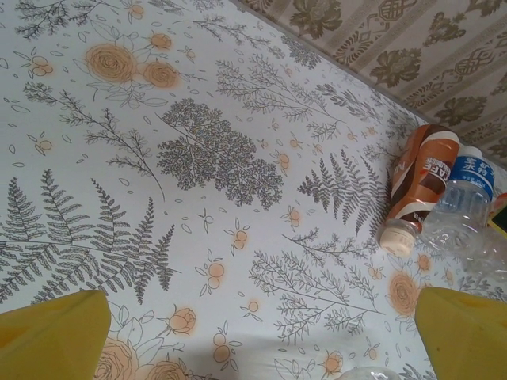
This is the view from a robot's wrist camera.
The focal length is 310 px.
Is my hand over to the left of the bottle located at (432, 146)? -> Yes
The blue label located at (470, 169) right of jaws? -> Yes
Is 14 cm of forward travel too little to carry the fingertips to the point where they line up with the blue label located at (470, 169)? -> Yes
